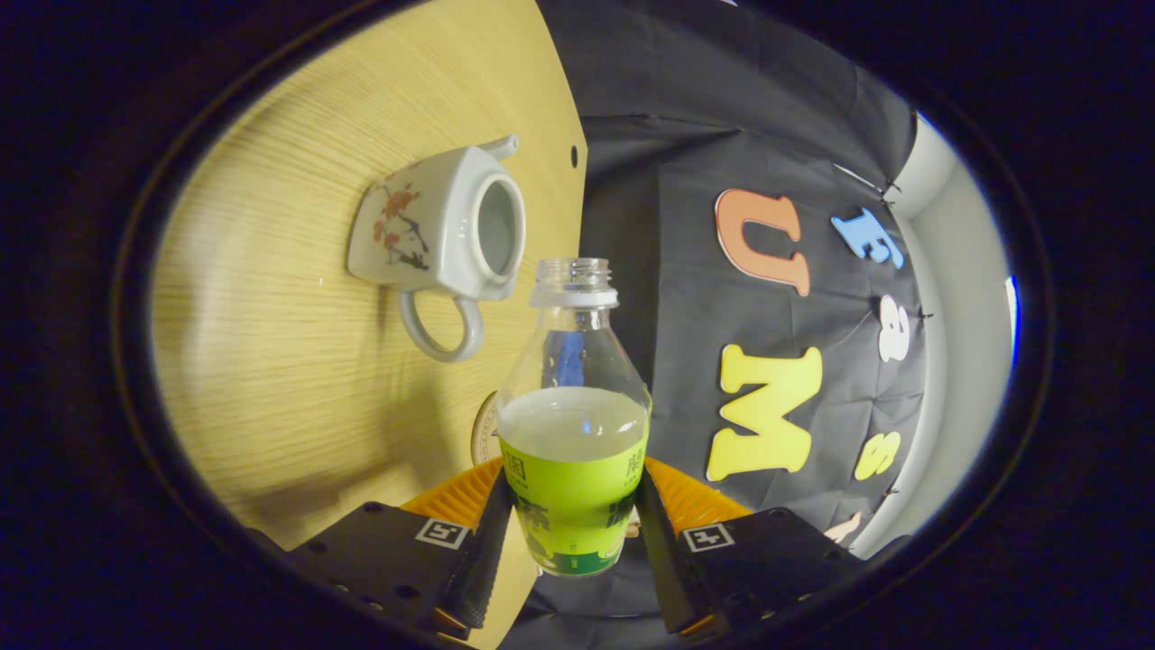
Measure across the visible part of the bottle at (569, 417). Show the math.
Actual size ~ 5.5 cm
Edges: (498, 417), (649, 417)
Size in the image = 649 - 498 = 151 px
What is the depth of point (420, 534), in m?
0.061
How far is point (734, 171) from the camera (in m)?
0.567
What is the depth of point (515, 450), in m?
0.099
